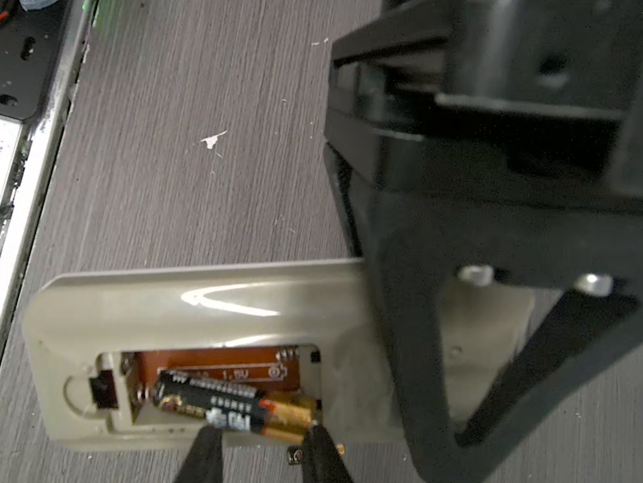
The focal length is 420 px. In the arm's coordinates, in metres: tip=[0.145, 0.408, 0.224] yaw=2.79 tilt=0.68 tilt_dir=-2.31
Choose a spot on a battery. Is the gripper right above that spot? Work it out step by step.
Battery: at (237, 406)
Spot straight below the gripper: (172, 334)
Error right in the image ≈ -0.003 m
Error up in the image ≈ 0.005 m (as if seen from straight overhead; perspective puts the point's pixel below the landing spot)
Image right, in the arm's axes = (cos(yaw), sin(yaw)) = (cos(2.79), sin(2.79)) = (-0.939, 0.344)
Image up, in the arm's axes = (-sin(yaw), cos(yaw)) = (-0.344, -0.939)
Move = error right · image right + error up · image up = -0.003 · (-0.939, 0.344) + 0.005 · (-0.344, -0.939) = (0.001, -0.006) m
Goal = tip + move = (0.145, 0.408) + (0.001, -0.006) = (0.146, 0.402) m
Distance to move = √(0.001² + (-0.006)²) = 0.006 m
Lined up (within 0.02 m)? 0.006 < 0.02, so yes
